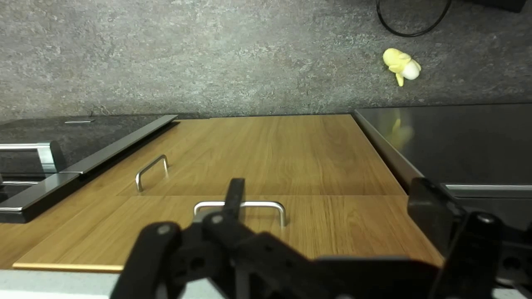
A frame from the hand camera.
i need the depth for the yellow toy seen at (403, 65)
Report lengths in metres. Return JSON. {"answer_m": 0.916}
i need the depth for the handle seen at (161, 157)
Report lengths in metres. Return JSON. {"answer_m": 0.556}
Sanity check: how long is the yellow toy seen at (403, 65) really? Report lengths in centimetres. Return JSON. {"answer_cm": 11.3}
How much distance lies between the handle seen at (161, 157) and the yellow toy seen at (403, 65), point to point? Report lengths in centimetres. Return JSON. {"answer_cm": 75.1}
